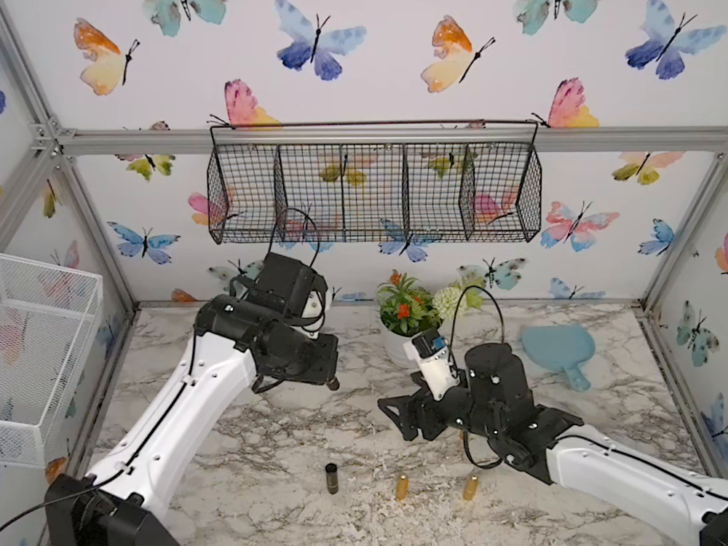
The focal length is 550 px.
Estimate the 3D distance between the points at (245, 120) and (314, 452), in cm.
59.6
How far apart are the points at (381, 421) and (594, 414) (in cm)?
41.0
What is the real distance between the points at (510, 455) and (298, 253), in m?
0.700
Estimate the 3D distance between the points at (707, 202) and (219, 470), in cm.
103.5
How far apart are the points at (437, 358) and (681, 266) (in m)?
0.740
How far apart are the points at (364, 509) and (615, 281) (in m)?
0.769
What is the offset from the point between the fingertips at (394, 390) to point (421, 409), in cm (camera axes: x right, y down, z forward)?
3.0, 1.9, -10.3
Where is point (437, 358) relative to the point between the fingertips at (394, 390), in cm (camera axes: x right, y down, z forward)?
5.1, -5.0, -11.0
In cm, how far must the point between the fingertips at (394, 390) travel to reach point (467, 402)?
14.7
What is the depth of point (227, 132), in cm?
95.6
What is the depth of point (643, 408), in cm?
106.0
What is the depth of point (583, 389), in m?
1.054
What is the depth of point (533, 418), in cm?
66.8
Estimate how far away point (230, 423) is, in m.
1.040
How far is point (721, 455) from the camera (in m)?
1.040
